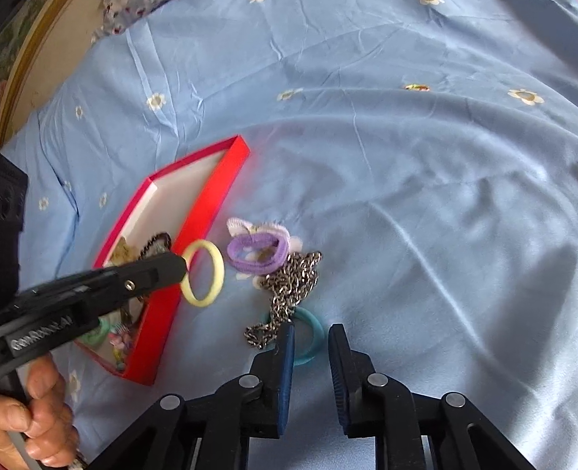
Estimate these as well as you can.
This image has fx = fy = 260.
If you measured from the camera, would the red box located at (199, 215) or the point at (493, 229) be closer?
That's the point at (493, 229).
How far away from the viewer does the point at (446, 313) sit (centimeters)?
It's roughly 10.1cm from the lens.
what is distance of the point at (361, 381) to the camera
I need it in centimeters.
7.3cm from the camera.
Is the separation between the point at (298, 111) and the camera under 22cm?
no
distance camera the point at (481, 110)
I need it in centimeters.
16.0cm from the camera.
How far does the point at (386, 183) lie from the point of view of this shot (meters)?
0.176m from the camera.
